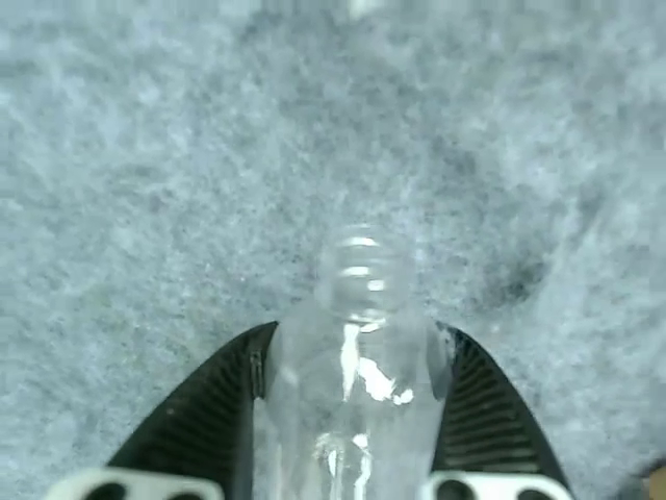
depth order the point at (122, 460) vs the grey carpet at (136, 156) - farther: the grey carpet at (136, 156)
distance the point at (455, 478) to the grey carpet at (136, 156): 9.6 cm
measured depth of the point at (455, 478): 7.3 cm
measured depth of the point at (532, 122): 10.5 cm
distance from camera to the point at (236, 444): 8.7 cm
